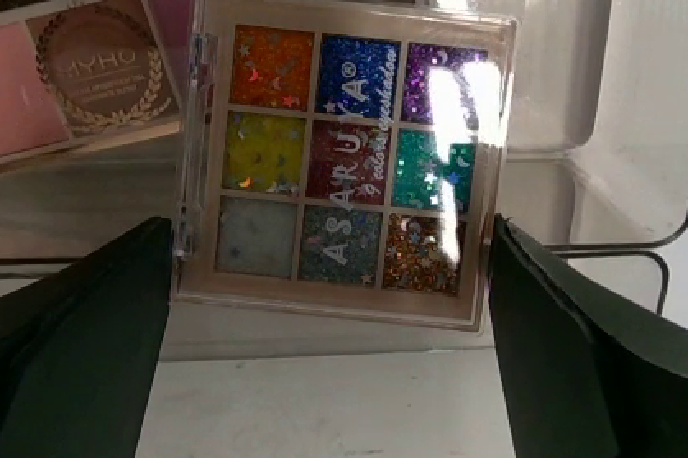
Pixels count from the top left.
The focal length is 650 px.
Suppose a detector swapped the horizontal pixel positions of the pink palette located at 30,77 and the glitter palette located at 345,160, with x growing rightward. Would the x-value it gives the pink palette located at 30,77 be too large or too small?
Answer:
Too large.
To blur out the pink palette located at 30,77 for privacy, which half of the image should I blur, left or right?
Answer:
Left.
